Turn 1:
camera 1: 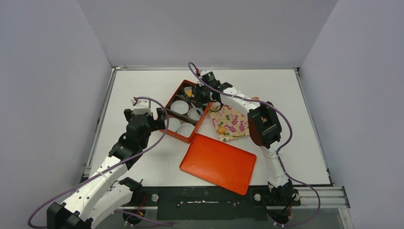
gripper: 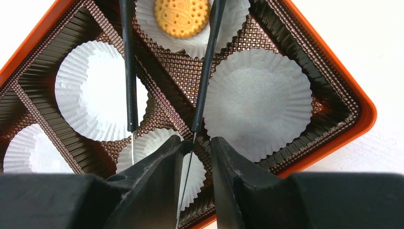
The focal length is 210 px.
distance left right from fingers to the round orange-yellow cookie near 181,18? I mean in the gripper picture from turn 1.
12 mm left
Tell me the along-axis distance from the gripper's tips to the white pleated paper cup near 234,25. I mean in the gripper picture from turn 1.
~74 mm
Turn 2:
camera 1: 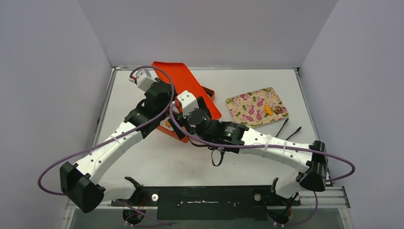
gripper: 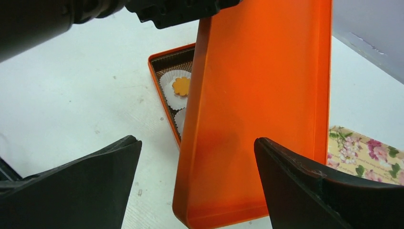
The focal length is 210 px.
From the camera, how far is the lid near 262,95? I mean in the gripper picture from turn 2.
~195 mm
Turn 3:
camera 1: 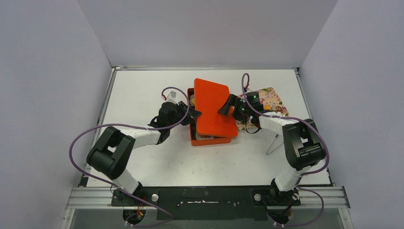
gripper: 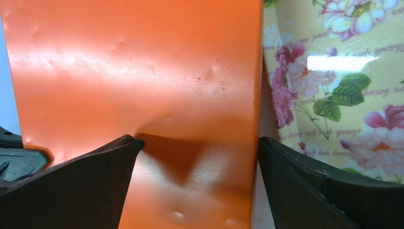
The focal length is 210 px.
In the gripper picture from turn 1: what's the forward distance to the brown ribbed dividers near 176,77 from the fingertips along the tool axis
~67 mm
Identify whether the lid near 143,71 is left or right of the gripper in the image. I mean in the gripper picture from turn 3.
Left
